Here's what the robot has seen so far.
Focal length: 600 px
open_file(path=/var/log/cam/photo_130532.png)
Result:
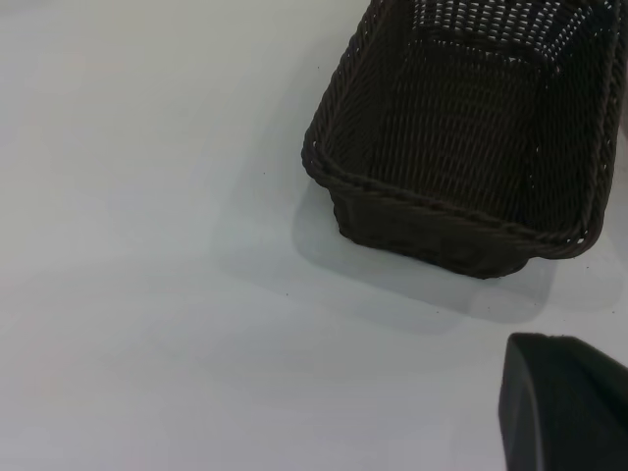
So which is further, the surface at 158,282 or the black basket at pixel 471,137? black basket at pixel 471,137
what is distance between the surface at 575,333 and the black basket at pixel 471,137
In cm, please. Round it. 19
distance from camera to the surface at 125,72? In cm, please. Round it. 59
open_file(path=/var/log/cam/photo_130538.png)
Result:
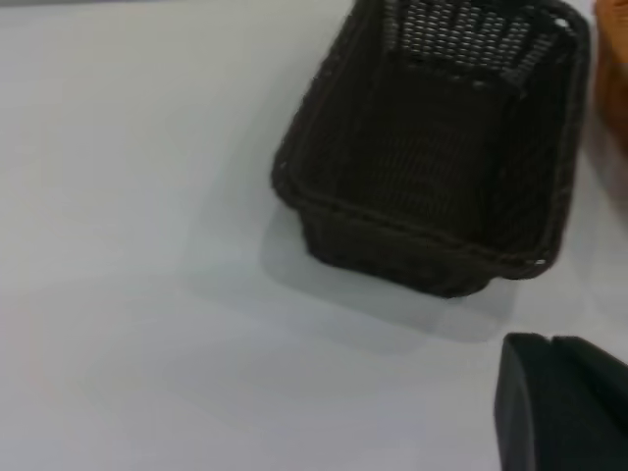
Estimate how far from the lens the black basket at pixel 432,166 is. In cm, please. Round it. 55
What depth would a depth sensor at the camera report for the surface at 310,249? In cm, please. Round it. 49
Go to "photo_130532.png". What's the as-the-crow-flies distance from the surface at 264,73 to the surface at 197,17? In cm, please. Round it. 11
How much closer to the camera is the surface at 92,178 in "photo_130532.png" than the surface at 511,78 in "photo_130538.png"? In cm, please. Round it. 8
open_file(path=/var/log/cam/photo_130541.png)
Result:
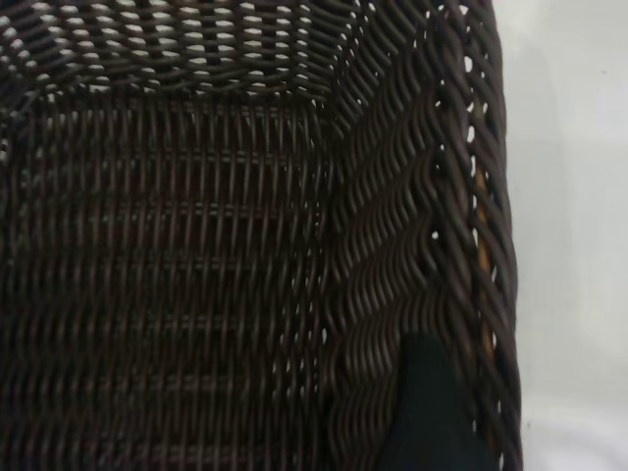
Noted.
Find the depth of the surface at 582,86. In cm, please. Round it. 28
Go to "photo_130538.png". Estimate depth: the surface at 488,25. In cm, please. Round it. 58
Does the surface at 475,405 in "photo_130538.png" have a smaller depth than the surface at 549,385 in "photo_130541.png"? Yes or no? No.
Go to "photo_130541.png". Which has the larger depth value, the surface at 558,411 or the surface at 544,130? surface at 544,130
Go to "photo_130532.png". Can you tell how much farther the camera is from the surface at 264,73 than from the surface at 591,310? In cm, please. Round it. 13
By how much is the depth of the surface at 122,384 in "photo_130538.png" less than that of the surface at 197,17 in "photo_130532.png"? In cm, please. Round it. 21
